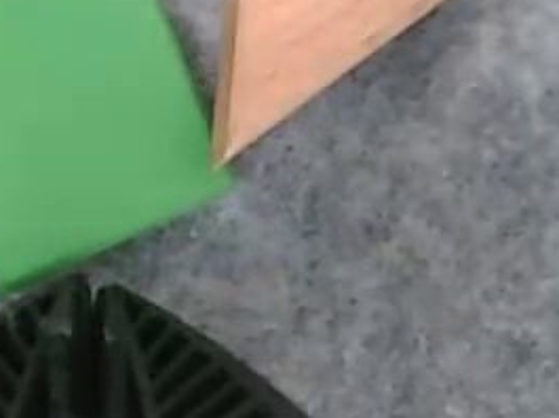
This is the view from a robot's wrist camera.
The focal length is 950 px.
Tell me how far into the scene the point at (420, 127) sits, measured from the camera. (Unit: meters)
about 0.142 meters
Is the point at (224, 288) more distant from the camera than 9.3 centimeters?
yes
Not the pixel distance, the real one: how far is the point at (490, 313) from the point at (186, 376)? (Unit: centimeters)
about 5.6 centimeters
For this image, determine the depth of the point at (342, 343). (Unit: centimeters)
about 14.1 centimeters
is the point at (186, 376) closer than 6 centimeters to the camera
no
